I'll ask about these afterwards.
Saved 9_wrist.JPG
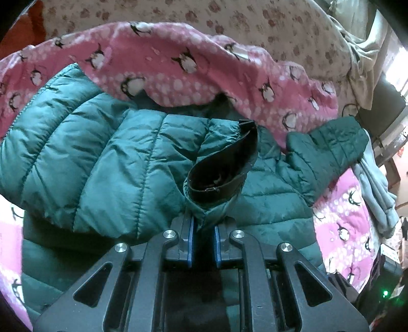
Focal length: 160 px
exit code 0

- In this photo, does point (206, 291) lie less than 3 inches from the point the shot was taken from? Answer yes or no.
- No
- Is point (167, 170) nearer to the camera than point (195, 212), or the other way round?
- Point (195, 212)
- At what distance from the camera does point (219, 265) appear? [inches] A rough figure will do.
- 3 inches
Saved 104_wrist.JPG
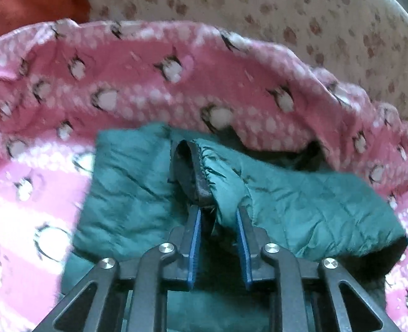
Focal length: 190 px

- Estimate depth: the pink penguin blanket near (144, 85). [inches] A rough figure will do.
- 11 inches
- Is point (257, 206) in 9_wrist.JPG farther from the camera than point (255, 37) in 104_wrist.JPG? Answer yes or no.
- No
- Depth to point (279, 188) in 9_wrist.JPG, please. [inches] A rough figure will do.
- 9 inches
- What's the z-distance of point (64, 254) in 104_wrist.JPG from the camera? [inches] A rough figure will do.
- 6 inches
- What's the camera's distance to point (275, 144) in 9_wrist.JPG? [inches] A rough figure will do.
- 13 inches
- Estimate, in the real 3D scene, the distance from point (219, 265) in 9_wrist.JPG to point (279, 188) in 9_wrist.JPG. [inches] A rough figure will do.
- 8 inches
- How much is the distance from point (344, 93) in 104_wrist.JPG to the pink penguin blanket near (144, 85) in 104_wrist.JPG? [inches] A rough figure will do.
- 13 inches
